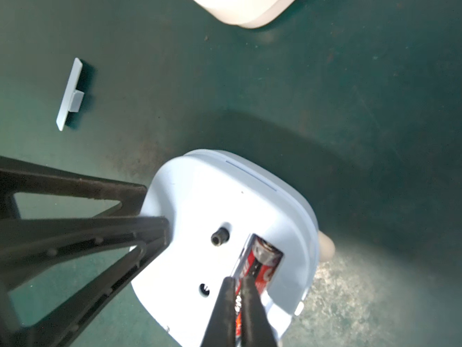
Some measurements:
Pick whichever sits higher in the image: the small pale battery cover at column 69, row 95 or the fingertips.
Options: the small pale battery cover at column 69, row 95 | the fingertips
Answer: the small pale battery cover at column 69, row 95
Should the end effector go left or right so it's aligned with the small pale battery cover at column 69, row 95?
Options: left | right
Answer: left
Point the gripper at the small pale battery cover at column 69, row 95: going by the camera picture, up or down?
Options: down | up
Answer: up
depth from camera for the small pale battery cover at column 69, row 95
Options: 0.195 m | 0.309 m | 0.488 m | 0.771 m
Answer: 0.195 m
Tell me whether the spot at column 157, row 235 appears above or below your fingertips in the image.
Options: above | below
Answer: above
